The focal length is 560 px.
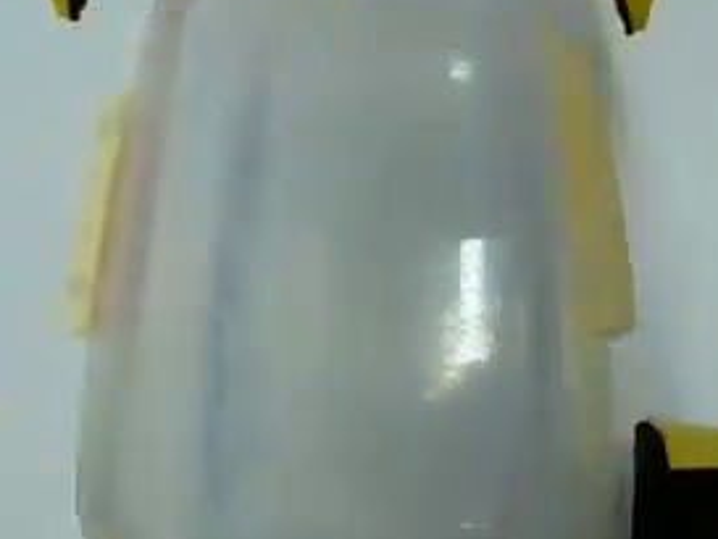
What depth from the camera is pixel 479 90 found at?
18.9cm

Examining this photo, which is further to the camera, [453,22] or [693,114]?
[453,22]

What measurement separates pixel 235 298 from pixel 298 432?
0.051m

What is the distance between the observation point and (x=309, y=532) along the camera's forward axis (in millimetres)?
165

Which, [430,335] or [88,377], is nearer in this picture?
[430,335]

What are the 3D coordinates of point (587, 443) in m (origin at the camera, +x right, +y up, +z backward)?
(0.069, -0.054, -0.154)

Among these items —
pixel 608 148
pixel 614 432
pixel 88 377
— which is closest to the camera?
pixel 614 432

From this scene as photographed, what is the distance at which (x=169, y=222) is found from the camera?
8.00 inches

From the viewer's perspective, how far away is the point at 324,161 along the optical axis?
0.639ft

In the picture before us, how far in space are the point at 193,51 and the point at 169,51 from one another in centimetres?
1.2

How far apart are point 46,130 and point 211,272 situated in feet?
0.404

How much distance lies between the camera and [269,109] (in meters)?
0.206

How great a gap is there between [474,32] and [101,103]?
6.56 inches

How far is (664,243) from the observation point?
16.2 cm

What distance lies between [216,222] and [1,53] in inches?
7.74

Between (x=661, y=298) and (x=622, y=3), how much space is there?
0.090m

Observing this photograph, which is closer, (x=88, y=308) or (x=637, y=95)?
(x=637, y=95)

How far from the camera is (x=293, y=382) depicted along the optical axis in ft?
0.586

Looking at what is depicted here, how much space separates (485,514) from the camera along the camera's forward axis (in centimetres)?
15.6

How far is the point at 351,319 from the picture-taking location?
0.180 m

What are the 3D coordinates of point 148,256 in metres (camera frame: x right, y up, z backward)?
(-0.079, 0.004, -0.202)

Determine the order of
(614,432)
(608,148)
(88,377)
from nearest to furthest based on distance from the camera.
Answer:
(614,432) → (608,148) → (88,377)

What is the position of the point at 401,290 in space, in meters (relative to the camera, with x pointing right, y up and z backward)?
(0.013, -0.007, -0.178)
